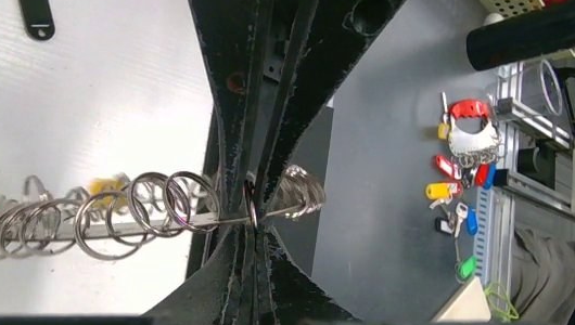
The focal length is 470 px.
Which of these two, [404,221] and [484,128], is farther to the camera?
[484,128]

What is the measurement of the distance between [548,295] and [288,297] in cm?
98.6

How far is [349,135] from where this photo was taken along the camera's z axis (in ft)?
1.929

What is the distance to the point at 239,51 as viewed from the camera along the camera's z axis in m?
0.109

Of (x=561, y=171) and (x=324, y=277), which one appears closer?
(x=324, y=277)

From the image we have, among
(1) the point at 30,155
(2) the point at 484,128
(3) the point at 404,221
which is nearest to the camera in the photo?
(1) the point at 30,155

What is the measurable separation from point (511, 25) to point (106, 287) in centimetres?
67.8

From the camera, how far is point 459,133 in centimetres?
72.9

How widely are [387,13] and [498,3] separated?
0.797 meters

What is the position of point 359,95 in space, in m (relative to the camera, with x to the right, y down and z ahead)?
(0.090, -0.084, 0.605)

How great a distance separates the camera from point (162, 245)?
1.377ft

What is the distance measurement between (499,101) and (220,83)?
79.3 centimetres

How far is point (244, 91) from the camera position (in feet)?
0.386

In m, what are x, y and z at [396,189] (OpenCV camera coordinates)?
(0.144, 0.036, 0.634)

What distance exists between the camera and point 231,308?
83mm

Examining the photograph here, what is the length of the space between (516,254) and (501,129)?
0.224 m

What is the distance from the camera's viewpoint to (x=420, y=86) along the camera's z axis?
68.6 cm

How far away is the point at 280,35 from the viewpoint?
110 millimetres

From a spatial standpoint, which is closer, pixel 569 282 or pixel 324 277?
pixel 324 277

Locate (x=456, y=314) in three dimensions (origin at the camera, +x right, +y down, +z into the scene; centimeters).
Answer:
(24.1, 21.9, 68.0)

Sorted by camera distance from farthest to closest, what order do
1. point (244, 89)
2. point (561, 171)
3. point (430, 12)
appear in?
point (561, 171) > point (430, 12) > point (244, 89)

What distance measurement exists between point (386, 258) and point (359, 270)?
0.052 metres

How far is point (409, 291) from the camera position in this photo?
2.079 feet
